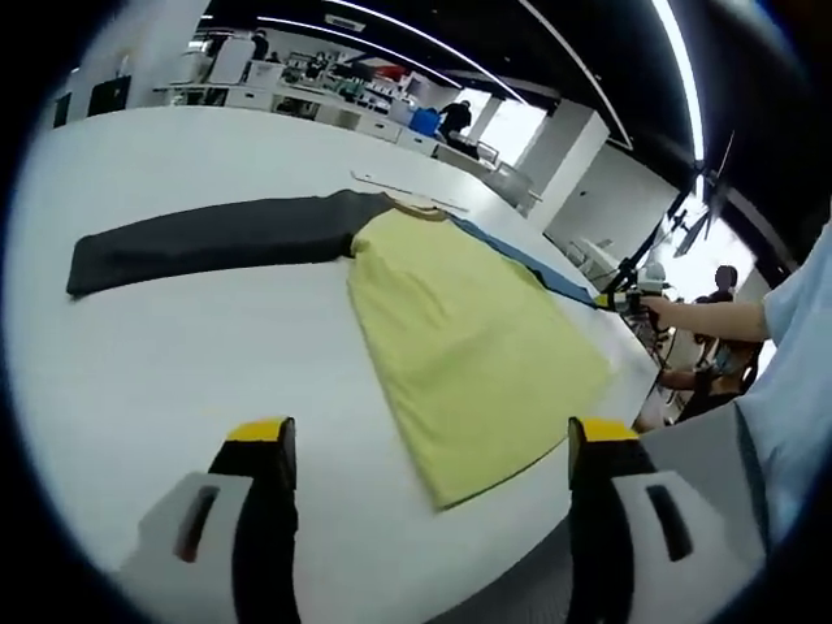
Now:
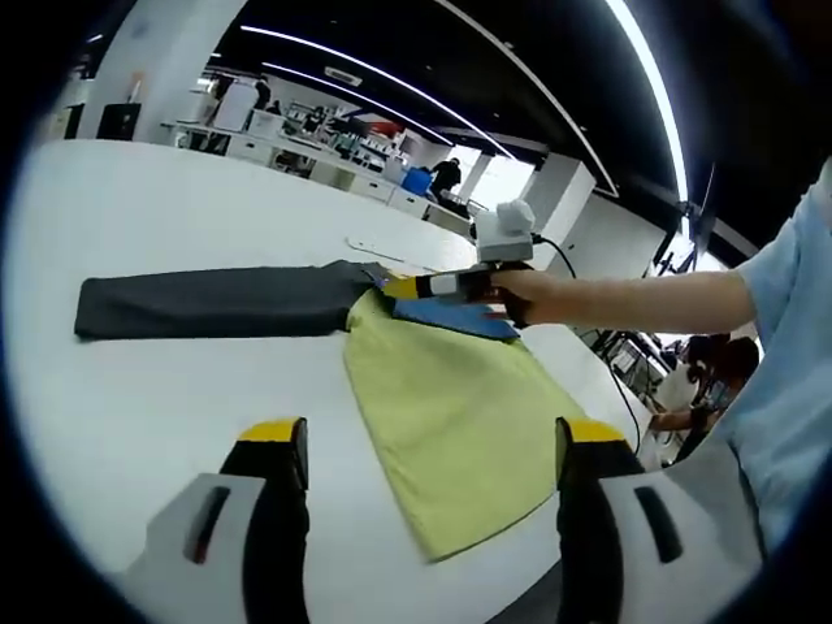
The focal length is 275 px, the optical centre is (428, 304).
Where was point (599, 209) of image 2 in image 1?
[612, 160]
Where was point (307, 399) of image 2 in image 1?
[308, 330]
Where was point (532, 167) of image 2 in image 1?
[544, 112]
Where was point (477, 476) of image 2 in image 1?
[489, 413]
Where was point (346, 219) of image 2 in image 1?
[351, 154]
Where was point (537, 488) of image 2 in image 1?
[551, 431]
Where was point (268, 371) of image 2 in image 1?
[266, 301]
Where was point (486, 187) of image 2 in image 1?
[497, 130]
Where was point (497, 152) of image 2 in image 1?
[507, 96]
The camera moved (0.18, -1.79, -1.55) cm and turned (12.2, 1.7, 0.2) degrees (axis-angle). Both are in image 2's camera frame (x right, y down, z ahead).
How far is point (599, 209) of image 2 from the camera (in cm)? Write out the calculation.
Same point in image 1: (612, 160)
Lens distortion: too large to triangulate
Depth by eye ≈ 437.8 cm
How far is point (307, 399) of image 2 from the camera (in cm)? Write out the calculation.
Same point in image 1: (308, 330)
Lens distortion: too large to triangulate
Depth by eye ≈ 19.1 cm
